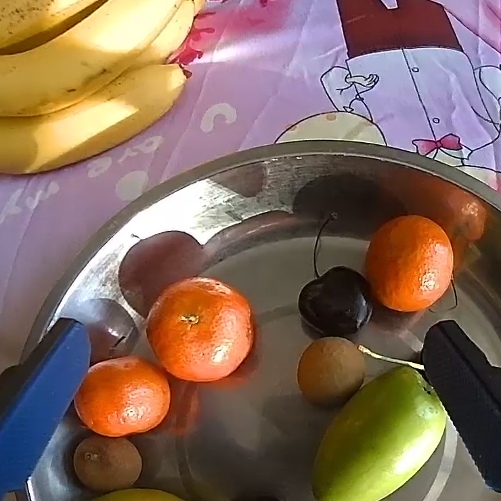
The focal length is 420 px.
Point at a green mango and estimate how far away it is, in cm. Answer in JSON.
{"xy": [389, 428], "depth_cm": 11.3}
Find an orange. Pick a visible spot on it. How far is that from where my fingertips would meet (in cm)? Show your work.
Where the fingertips would meet: at (256, 315), depth ≈ 12.9 cm
Orange: at (198, 323), depth ≈ 14.0 cm
Forward = object depth − fingertip depth = 14.0 − 12.9 = 1.1 cm
Right of the fingertips ≈ -2.0 cm
Down from the fingertips ≈ 0.6 cm
Straight-line distance = √(forward² + right² + down²) = √(1.1² + (-2.0)² + 0.6²) = 2.4 cm
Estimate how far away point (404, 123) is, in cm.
20.8
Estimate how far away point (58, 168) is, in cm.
23.0
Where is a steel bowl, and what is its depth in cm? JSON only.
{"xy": [243, 220], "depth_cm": 18.4}
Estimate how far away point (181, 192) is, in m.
0.171
